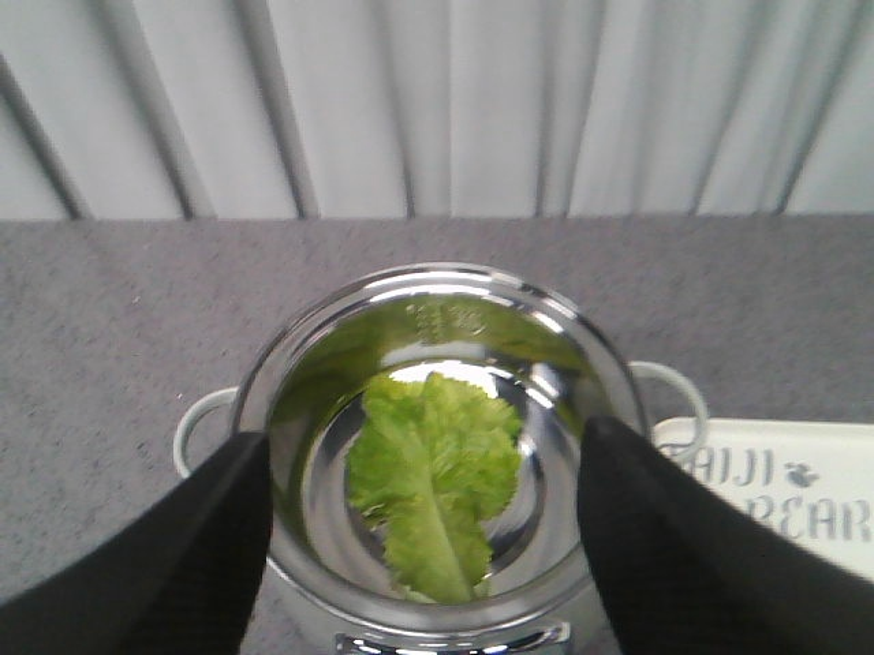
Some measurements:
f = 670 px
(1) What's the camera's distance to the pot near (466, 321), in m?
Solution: 0.467 metres.
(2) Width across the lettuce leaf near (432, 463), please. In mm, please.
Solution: Close to 103 millimetres.
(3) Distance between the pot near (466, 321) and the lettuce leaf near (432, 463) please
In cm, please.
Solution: About 10.1 centimetres apart.
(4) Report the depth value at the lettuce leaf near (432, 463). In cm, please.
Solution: 42.4 centimetres, roughly.
